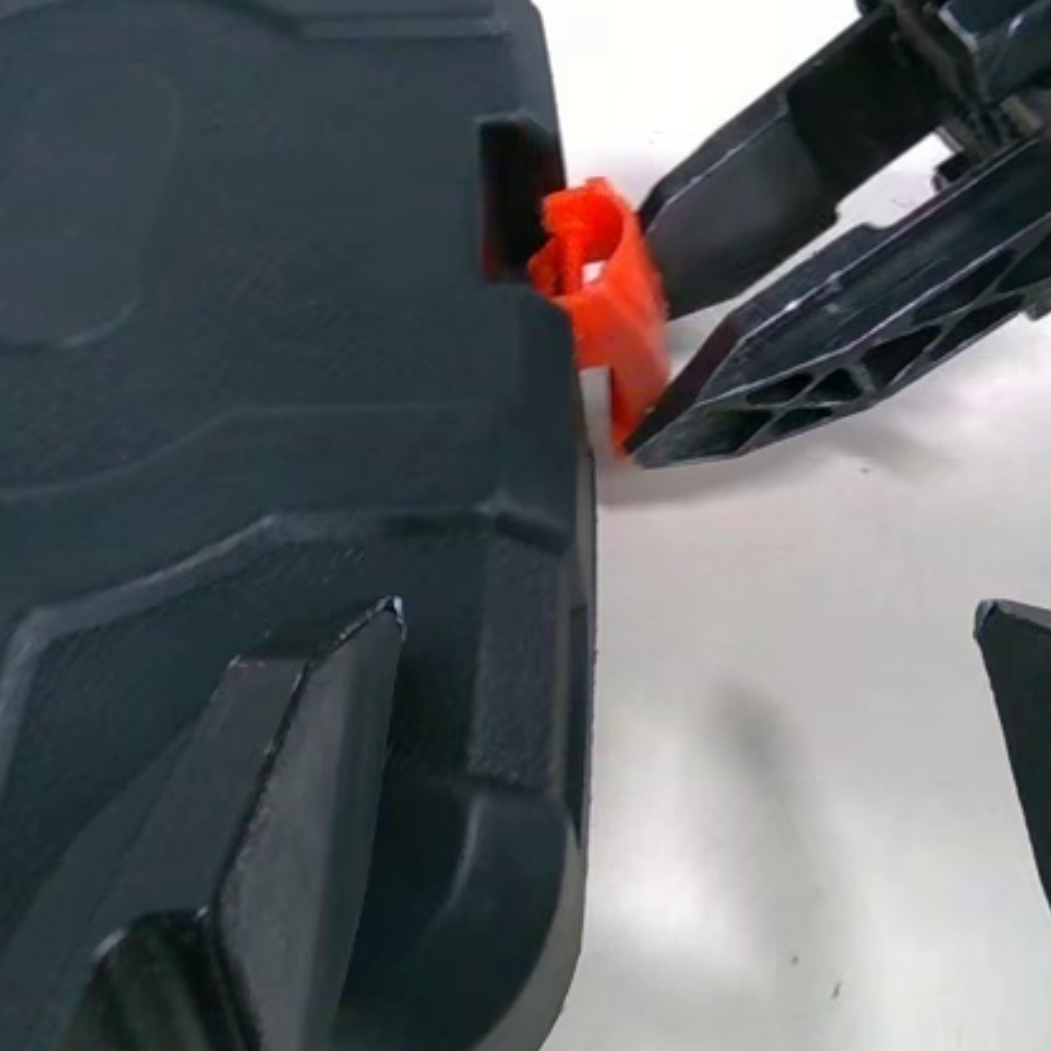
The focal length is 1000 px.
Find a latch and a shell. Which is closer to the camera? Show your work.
Latch: at (592, 304), depth ≈ 15.1 cm
Shell: at (157, 349), depth ≈ 12.4 cm
Compare the depths: 12.4 < 15.1
Answer: shell
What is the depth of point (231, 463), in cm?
11.5
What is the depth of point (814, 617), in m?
0.173
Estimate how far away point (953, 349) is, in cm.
15.6
